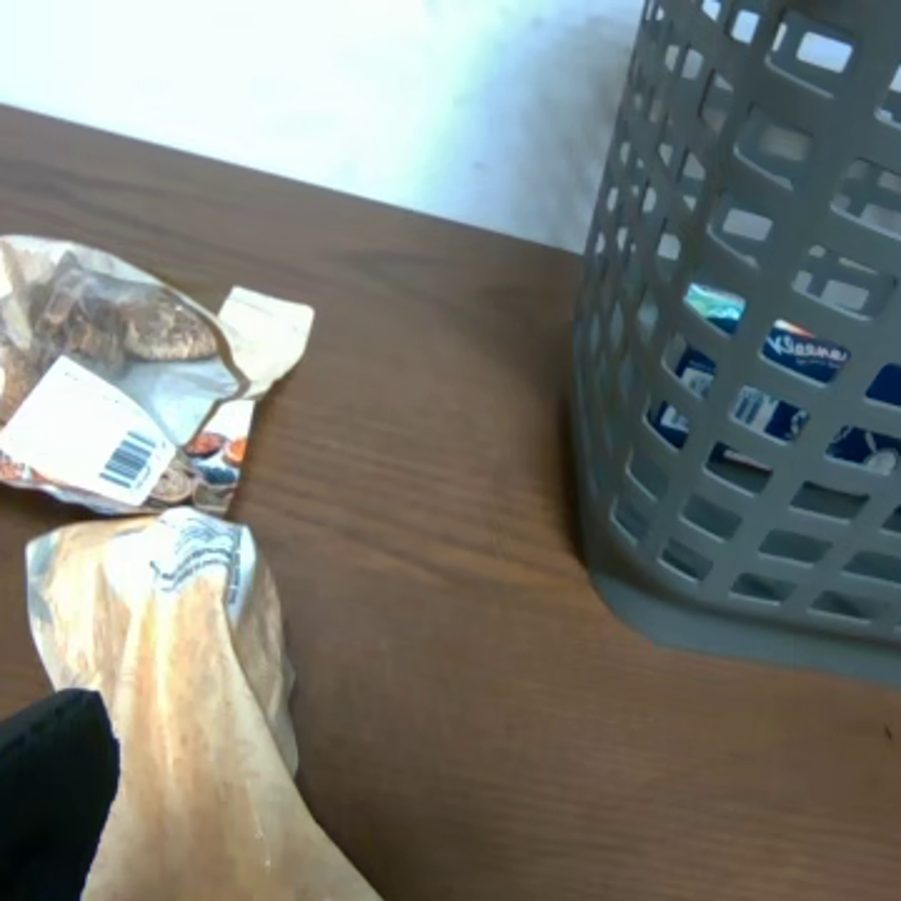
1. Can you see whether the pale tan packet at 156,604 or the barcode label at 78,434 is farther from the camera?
The barcode label, I'd say.
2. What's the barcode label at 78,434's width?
roughly 4.9 cm
